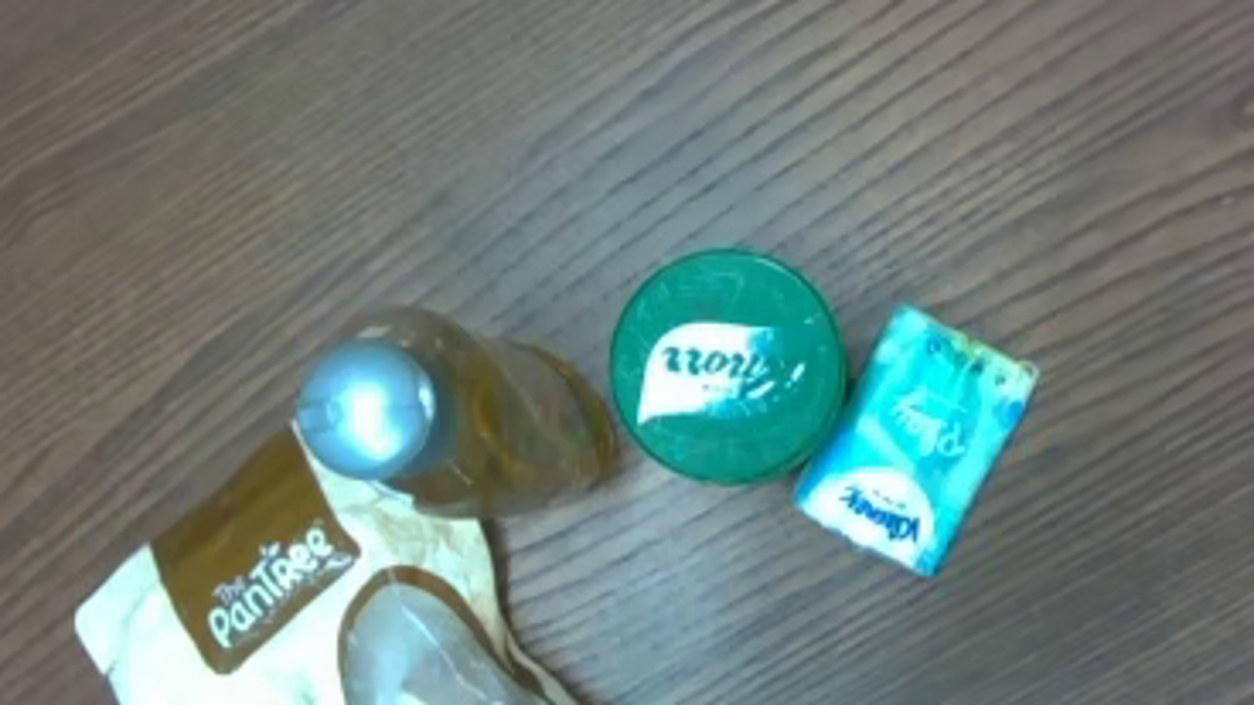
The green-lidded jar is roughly 6.3 centimetres across.
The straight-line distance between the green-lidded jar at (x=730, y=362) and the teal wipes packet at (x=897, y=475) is 8.5 centimetres.
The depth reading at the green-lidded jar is 29.9 centimetres.
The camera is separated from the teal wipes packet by 35.1 centimetres.
